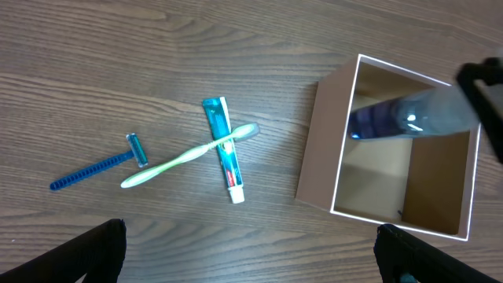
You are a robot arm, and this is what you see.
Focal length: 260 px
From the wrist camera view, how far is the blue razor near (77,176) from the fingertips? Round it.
12 inches.
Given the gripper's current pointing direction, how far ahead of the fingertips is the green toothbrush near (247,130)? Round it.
10 inches.
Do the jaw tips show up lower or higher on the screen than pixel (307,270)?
Higher.
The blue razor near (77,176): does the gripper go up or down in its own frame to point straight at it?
Down.
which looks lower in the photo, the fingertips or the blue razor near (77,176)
The fingertips.
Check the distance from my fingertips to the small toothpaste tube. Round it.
11 inches.
